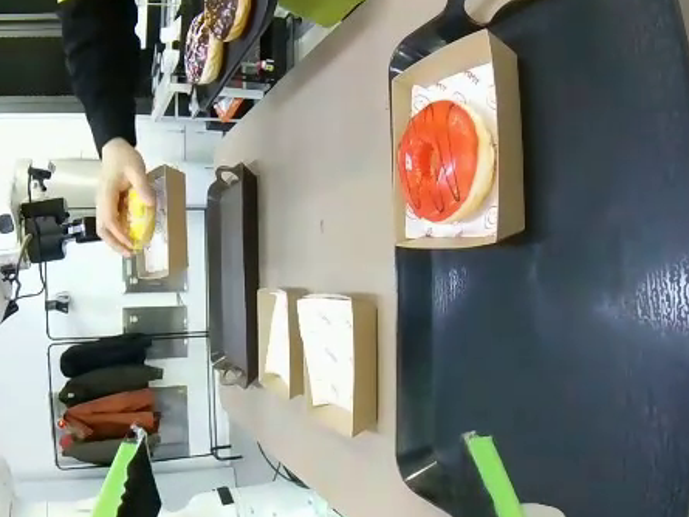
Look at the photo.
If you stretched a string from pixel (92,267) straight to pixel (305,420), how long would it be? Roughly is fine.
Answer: approx 152 inches
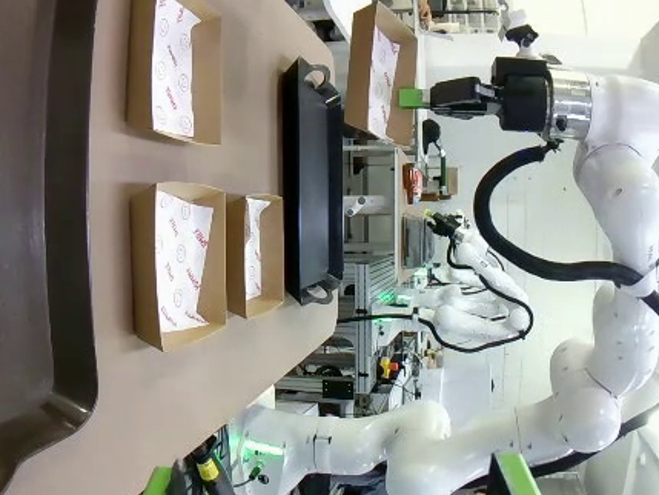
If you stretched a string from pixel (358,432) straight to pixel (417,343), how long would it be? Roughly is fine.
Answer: approx 79 inches
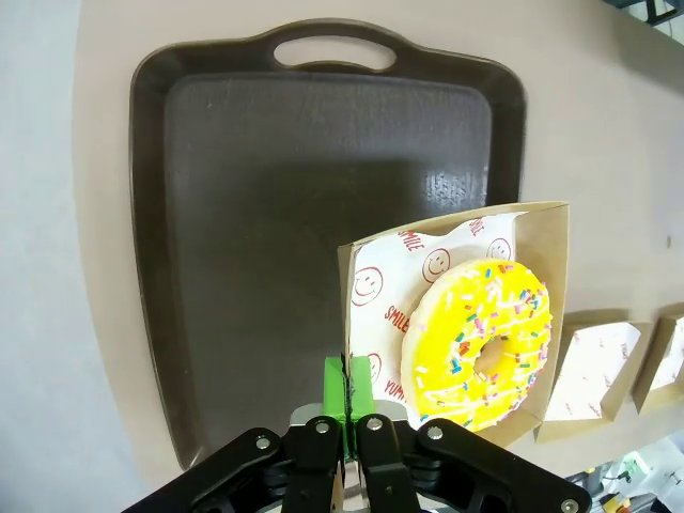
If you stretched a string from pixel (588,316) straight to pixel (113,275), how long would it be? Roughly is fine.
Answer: approx 18 inches
